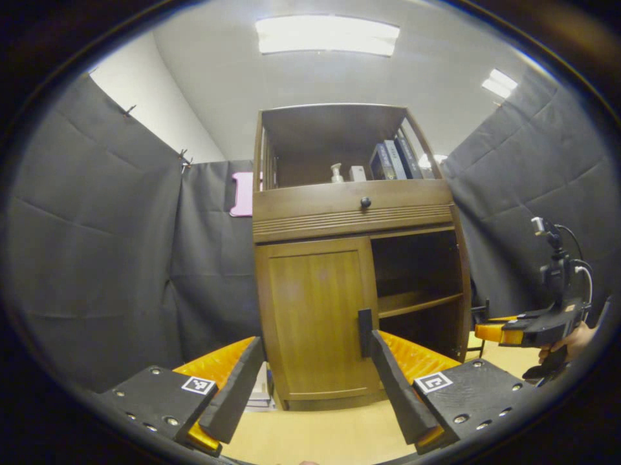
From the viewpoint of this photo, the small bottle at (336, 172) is 39.7 cm away.
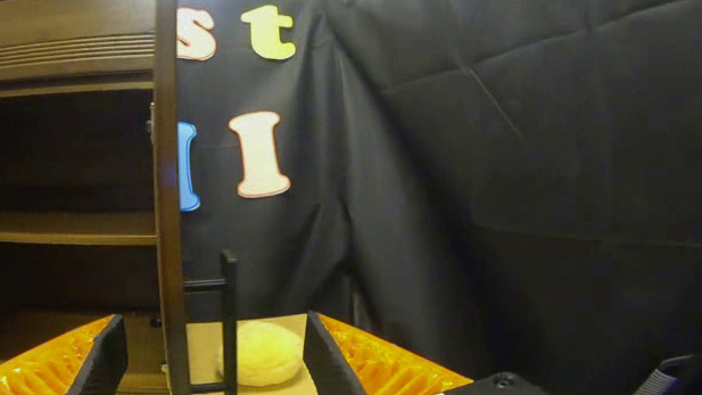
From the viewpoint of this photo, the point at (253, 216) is 125.0 cm away.
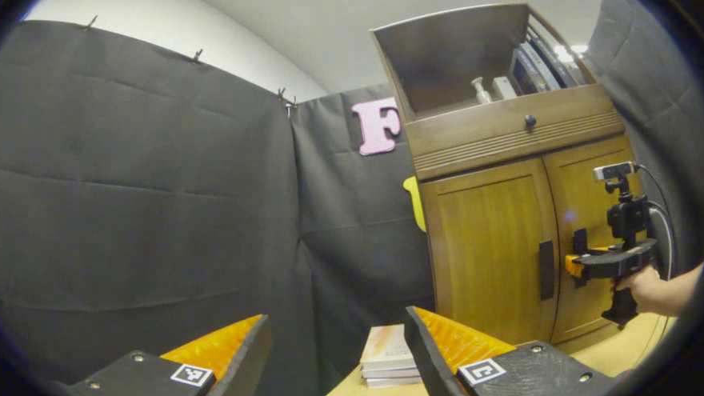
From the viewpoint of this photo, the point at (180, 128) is 40.9 cm away.
